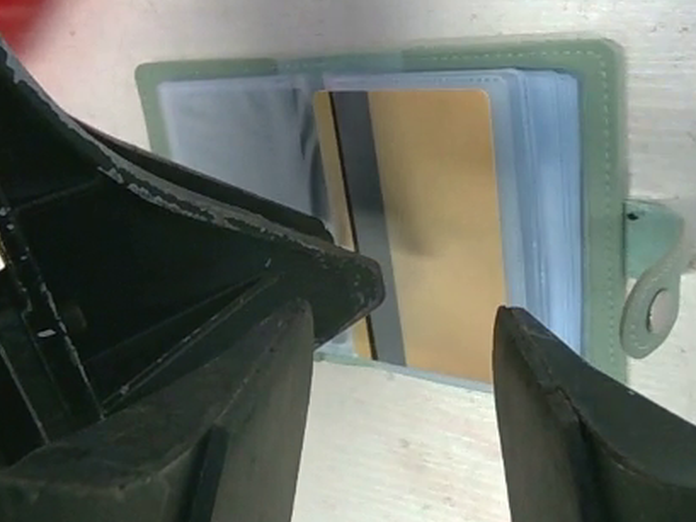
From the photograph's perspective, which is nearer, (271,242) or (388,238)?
(271,242)

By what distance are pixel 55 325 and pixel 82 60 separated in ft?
0.56

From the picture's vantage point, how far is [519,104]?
0.18 metres

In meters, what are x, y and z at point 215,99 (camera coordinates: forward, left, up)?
(0.240, 0.042, 0.052)

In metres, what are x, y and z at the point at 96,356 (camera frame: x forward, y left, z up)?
(0.147, 0.048, -0.018)

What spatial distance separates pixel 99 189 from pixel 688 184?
0.446ft

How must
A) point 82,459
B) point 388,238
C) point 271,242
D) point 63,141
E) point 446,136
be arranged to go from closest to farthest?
point 82,459
point 63,141
point 271,242
point 446,136
point 388,238

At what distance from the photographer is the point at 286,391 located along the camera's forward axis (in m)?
0.12

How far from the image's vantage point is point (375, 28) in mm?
205

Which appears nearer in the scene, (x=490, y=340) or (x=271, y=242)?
(x=271, y=242)

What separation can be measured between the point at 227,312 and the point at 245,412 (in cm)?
7.5

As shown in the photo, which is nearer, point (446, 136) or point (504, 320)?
point (504, 320)

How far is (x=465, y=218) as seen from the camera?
0.20 m

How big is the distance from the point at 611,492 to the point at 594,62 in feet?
0.45

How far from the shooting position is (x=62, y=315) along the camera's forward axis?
0.453ft

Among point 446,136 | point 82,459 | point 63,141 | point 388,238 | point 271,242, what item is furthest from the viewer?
point 388,238

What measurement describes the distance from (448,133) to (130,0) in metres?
0.12

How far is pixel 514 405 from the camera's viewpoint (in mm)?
108

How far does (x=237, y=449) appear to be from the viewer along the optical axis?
0.274 ft

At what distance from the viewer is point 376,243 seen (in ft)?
0.73

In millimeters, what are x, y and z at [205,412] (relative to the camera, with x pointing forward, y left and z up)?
(90, 17, -18)

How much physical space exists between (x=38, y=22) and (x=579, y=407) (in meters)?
0.26

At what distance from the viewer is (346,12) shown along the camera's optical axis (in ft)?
0.68
